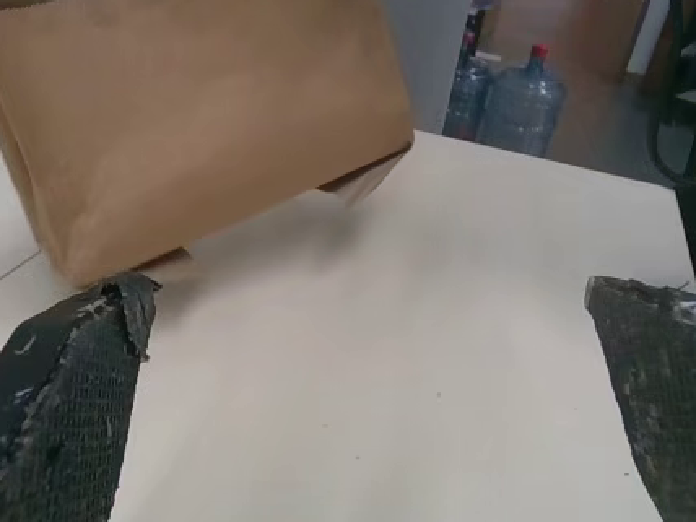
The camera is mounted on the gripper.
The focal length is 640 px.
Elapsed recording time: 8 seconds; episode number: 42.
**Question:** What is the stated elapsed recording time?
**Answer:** 8 seconds

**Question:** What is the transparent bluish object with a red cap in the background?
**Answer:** It is a large plastic water bottle.

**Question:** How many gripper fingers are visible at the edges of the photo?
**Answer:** Two

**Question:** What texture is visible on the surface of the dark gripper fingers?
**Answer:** A worn, grid-like texture

**Question:** From the camera, how far is the bag at <191, 93> in mm? Roughly is fine. Digits only.
**Answer:** 288

**Question:** distance camera point <477, 469>
Report lengths in mm. Roughly is fine. Digits only.
**Answer:** 279

